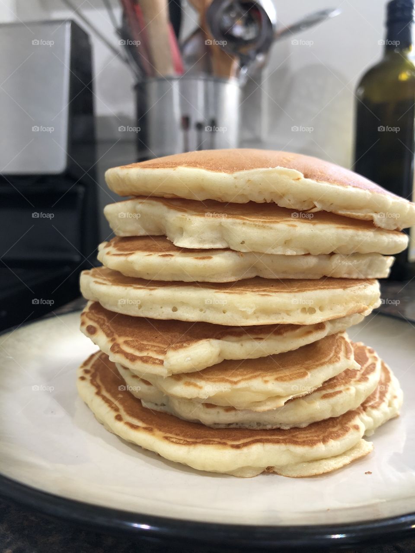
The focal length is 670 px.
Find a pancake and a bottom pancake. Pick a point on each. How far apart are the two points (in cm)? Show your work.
Pancake: at (250, 228), depth ≈ 25.2 cm
Bottom pancake: at (221, 442), depth ≈ 24.8 cm
Difference across the image ≈ 8.0 cm
Depth difference = 25.2 - 24.8 = 0.4 cm
Distance = sqrt(difference across the image^2 + depth difference^2) = sqrt(8.0^2 + 0.4^2) = 8.0 cm
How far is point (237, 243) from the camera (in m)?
0.25
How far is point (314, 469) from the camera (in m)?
0.24
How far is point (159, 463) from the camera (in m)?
0.25
